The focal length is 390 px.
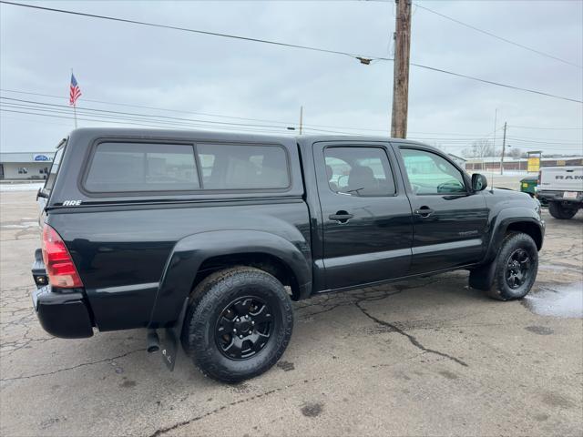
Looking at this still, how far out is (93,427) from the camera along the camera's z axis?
2.41 metres

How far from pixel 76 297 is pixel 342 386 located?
6.26 ft

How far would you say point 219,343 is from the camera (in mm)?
2803

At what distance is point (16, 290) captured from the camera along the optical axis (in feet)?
16.8

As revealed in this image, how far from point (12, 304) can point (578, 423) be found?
555 cm

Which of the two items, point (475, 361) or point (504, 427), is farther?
point (475, 361)

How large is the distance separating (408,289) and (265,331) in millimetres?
2657

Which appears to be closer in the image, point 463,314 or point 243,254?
point 243,254

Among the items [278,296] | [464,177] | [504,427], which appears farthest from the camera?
[464,177]

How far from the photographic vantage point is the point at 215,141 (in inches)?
115

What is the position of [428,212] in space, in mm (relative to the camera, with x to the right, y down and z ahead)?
(1336, -58, 3775)

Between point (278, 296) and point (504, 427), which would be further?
point (278, 296)

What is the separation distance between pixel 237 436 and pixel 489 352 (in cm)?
225

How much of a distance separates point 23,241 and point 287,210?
26.9 feet

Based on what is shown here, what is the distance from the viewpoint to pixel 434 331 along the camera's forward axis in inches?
147

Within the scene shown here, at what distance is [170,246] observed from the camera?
8.43 ft

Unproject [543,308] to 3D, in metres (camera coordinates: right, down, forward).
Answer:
(2.84, 1.01, 4.37)

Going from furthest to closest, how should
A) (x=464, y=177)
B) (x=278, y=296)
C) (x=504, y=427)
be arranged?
(x=464, y=177) > (x=278, y=296) > (x=504, y=427)

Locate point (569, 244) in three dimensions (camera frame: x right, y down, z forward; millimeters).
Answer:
(5682, 530, 7910)

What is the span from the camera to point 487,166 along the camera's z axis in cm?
7644

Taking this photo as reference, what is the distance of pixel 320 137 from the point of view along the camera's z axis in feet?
11.3

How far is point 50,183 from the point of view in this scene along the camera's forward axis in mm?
3137

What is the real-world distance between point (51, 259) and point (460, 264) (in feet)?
12.4
